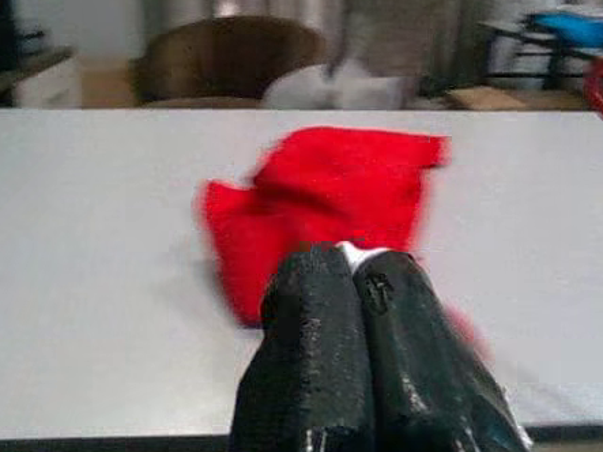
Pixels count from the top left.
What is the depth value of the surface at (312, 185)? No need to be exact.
approximately 401 millimetres
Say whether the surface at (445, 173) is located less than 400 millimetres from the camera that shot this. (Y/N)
N
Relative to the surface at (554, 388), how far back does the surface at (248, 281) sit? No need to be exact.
approximately 52 millimetres
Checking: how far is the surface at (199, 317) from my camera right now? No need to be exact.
approximately 355 millimetres
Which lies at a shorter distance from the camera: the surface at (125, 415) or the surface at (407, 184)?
the surface at (125, 415)
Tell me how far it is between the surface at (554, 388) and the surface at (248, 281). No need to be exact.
approximately 186 millimetres
